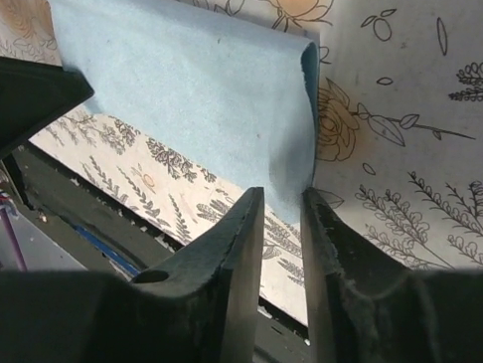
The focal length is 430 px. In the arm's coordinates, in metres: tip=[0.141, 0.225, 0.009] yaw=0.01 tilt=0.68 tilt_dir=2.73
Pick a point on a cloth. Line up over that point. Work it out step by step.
Cloth: at (187, 87)
Going straight down, the gripper lands at: (288, 187)
Error right in the image ≈ -0.046 m
Error up in the image ≈ 0.026 m
Image right, in the arm's axes = (cos(yaw), sin(yaw)) = (cos(0.01), sin(0.01)) = (1.000, 0.010)
Image up, in the arm's axes = (-sin(yaw), cos(yaw)) = (-0.010, 1.000)
Move = error right · image right + error up · image up = -0.046 · (1.000, 0.010) + 0.026 · (-0.010, 1.000) = (-0.046, 0.026) m
Target = tip + move = (0.141, 0.225) + (-0.046, 0.026) = (0.095, 0.251) m
Length of the move = √((-0.046)² + 0.026²) = 0.053 m
Lined up before moving (within 0.02 m)? 0.053 ≥ 0.02, so no
